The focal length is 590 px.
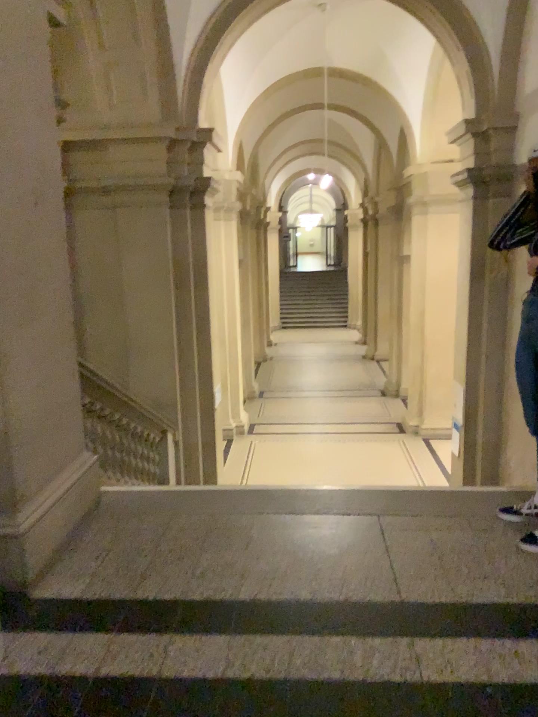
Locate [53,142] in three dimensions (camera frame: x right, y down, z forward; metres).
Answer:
(-0.97, -0.94, 2.67)

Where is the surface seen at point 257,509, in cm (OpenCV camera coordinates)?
(-5, 78, 291)

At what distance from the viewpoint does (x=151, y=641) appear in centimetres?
195

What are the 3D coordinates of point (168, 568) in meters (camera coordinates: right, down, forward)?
(-0.41, 0.89, 2.41)

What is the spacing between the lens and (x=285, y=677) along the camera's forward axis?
5.91ft

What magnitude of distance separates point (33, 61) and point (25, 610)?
2.13 m

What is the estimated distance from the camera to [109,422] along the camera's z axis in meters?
4.63

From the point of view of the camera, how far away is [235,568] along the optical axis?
239 cm

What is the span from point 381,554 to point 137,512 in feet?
3.89

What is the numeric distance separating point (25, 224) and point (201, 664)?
5.65ft

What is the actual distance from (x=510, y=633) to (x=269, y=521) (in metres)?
1.16

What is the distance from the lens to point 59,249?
8.75 feet

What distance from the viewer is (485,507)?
2.85 m

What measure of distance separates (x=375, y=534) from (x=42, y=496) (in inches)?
57.0

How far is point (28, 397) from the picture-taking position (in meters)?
2.35

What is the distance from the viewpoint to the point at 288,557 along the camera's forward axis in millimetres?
2471

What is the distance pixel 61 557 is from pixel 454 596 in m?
1.58

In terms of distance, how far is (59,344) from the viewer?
105 inches
